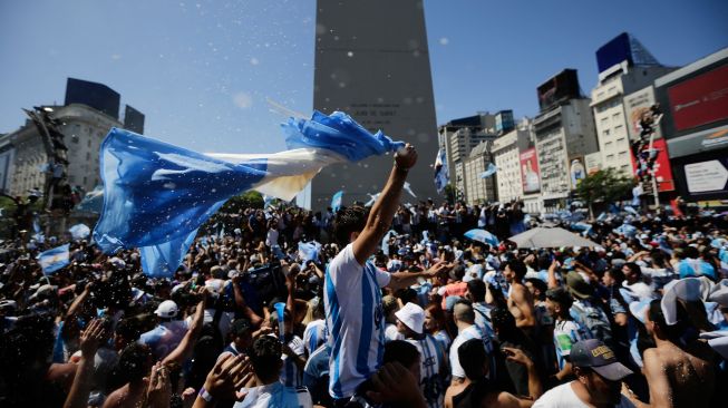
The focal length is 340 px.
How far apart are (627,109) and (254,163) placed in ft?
235

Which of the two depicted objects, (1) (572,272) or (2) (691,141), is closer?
(1) (572,272)

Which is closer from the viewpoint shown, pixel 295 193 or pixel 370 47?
pixel 295 193

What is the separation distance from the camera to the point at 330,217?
46.8ft

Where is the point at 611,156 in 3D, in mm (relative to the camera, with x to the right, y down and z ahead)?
(45116, -8637, 61688)

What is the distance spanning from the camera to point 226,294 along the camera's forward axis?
475cm

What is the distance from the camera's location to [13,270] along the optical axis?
21.8 feet

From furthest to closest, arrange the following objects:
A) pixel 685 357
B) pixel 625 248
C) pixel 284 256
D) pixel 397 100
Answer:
pixel 397 100 > pixel 625 248 > pixel 284 256 > pixel 685 357

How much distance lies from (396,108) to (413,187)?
5.08 m

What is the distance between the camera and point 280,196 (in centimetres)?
318

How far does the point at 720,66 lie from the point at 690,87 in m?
3.50

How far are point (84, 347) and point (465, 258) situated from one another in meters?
8.11

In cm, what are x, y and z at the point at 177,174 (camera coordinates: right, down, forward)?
(-151, -24, 274)

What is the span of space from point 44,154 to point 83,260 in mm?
85329

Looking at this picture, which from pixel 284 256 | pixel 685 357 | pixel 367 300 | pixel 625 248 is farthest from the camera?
pixel 625 248

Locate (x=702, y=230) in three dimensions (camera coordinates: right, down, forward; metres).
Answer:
(14.68, 1.13, 14.66)

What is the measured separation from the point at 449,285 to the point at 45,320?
4440 mm

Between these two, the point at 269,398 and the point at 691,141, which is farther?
the point at 691,141

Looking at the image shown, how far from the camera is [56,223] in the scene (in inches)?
1495

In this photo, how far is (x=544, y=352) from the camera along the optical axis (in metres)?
3.77

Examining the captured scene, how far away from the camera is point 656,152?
28484 mm

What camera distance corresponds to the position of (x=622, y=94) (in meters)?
59.8

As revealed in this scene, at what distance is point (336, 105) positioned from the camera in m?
20.2
